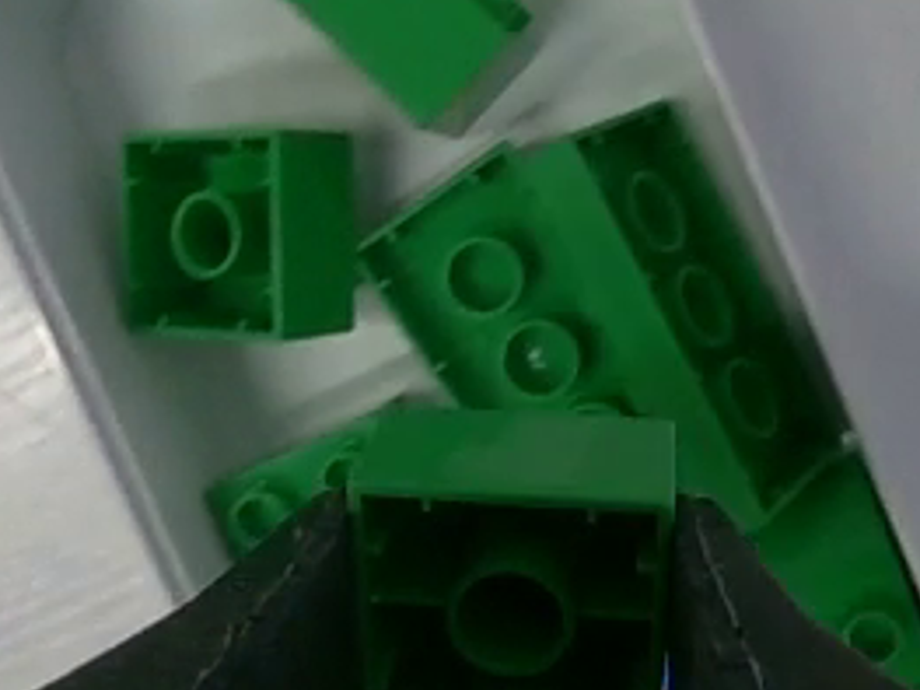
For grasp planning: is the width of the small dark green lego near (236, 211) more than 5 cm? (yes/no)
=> No.
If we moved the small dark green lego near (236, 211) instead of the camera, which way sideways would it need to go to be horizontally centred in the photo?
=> Right.
